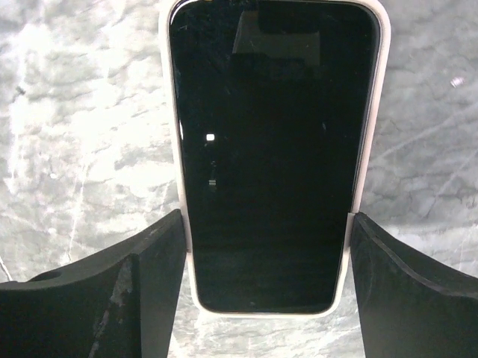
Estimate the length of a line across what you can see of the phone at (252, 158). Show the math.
Actual size ~ 7.6 cm
Edges: (174, 158), (367, 158)
Size in pixels = 367 - 174 = 193 px
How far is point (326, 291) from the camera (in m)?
0.160
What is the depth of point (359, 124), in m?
0.122
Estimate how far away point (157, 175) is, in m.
0.142
